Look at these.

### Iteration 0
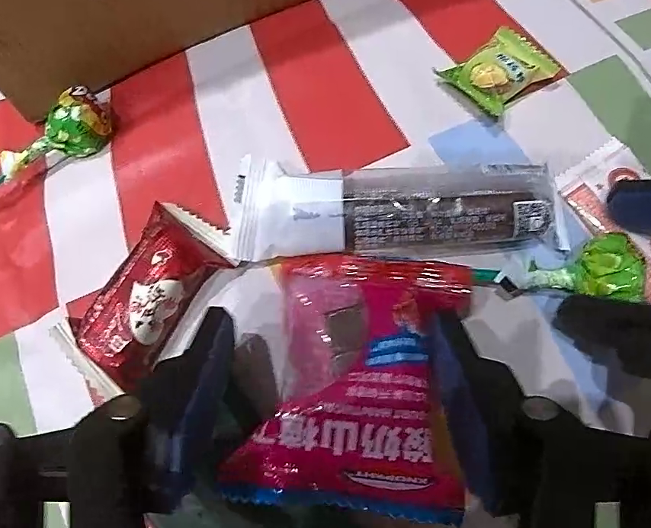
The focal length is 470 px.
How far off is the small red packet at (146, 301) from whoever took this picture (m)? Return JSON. {"answer_m": 0.12}
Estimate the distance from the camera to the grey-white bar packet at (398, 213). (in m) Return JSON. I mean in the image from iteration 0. {"answer_m": 0.13}

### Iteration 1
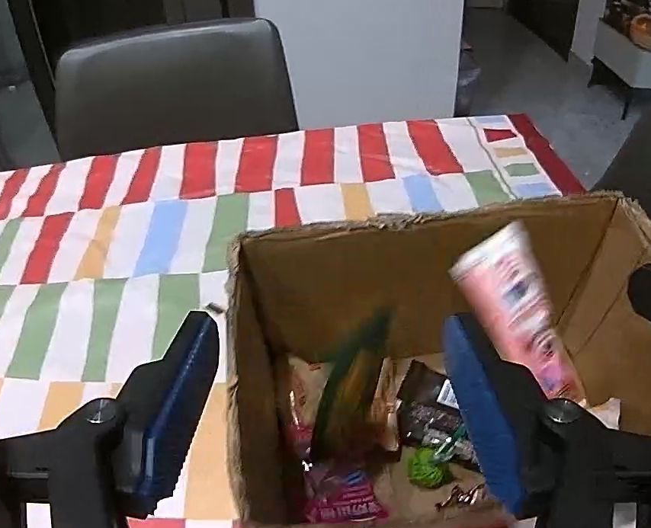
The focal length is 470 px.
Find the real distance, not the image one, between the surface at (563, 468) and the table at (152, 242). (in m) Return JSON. {"answer_m": 0.43}
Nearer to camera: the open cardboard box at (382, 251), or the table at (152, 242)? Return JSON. {"answer": "open cardboard box"}
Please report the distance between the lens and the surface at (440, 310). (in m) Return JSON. {"answer_m": 0.29}
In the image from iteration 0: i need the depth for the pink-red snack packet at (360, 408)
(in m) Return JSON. {"answer_m": 0.10}
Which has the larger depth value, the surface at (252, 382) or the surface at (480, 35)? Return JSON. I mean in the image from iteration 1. {"answer": "surface at (480, 35)"}

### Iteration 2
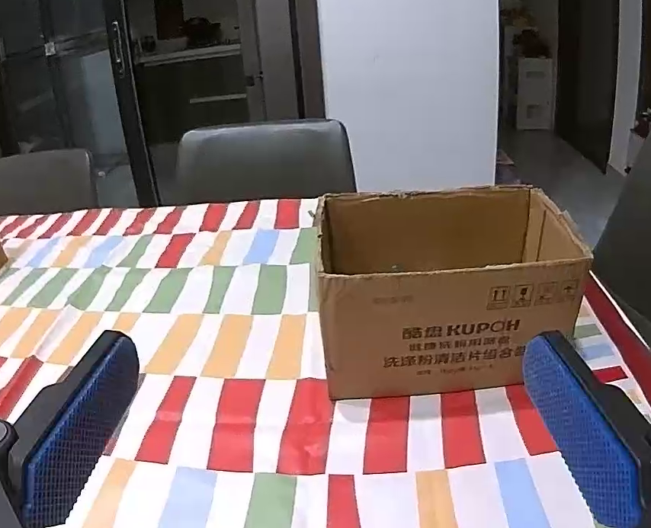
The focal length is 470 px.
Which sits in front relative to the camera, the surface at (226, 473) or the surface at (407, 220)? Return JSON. {"answer": "surface at (226, 473)"}
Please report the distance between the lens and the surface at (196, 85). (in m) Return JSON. {"answer_m": 3.32}
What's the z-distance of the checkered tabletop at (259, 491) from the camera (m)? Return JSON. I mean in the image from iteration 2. {"answer_m": 0.35}
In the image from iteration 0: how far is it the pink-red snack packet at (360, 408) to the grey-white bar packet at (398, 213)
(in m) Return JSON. {"answer_m": 0.06}
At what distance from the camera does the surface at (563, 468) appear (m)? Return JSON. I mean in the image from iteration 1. {"answer_m": 0.07}
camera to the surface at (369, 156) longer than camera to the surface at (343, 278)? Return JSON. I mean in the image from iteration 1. {"answer": true}
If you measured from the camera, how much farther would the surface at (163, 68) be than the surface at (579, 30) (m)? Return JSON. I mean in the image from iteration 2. {"answer_m": 0.61}
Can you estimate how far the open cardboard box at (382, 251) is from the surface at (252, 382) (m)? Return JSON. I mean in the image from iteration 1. {"answer_m": 0.09}
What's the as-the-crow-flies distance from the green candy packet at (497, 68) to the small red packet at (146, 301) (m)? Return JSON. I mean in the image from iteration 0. {"answer_m": 0.14}
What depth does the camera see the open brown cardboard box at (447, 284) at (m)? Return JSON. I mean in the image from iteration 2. {"answer_m": 0.35}
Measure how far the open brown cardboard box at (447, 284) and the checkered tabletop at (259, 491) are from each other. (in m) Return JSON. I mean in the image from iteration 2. {"answer_m": 0.23}
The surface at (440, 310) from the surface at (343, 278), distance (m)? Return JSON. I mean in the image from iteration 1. {"answer_m": 0.08}
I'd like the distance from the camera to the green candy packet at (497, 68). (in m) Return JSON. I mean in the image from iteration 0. {"answer_m": 0.15}
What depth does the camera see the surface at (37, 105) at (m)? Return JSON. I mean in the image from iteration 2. {"answer_m": 1.63}
